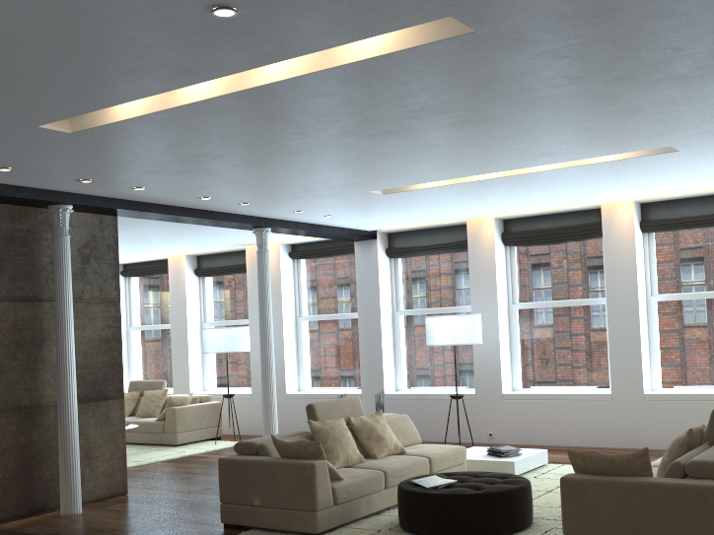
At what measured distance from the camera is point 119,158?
678 centimetres

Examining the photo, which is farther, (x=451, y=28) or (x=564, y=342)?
(x=564, y=342)

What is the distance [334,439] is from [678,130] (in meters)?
3.80

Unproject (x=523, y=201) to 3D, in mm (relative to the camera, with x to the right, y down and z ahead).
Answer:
(1926, -763, 10166)

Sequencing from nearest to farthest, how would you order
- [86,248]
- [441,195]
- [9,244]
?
[9,244], [86,248], [441,195]

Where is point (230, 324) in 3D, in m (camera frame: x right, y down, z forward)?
(-2.11, 0.95, 14.54)

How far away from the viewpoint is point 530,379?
1157 cm

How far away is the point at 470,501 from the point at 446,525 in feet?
0.83

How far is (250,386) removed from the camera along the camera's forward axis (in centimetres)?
1425

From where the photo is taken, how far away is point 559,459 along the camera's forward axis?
996cm

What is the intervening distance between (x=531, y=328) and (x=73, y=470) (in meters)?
6.16

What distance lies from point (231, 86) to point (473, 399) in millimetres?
7466

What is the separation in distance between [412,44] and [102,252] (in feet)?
17.9

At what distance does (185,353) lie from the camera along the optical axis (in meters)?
14.6

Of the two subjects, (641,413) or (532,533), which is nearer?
(532,533)

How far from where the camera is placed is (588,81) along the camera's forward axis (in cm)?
522

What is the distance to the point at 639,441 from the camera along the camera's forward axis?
34.1ft

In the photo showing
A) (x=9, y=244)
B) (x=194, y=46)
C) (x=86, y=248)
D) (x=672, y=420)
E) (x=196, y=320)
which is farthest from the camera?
(x=196, y=320)

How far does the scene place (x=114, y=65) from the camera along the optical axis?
4.53 m

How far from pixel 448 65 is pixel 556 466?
19.1 feet

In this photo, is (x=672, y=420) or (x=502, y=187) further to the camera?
(x=672, y=420)

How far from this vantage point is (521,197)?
985 cm

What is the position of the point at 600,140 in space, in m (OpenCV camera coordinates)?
(1.92, -1.00, 6.93)
